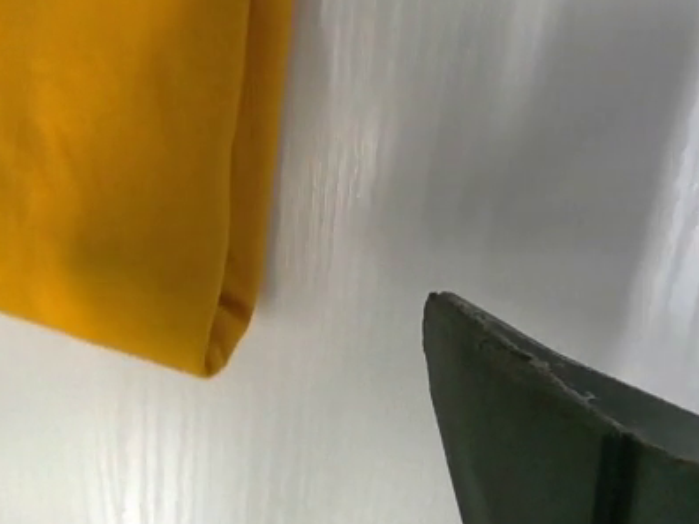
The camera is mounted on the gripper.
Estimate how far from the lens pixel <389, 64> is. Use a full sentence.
From where the picture was taken, pixel <389, 64> is about 15.1 cm away.
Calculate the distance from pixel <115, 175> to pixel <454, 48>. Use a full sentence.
Taking depth into account, pixel <115, 175> and pixel <454, 48> are 7.9 cm apart.
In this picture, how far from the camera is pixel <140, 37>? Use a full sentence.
Relative to the camera, pixel <140, 37> sits at a depth of 15.4 cm.
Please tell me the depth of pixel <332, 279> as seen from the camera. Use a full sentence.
The photo places pixel <332, 279> at a depth of 17.3 cm.
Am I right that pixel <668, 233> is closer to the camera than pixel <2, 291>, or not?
yes
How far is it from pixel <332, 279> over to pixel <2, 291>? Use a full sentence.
Taking depth into account, pixel <332, 279> and pixel <2, 291> are 8.9 cm apart.
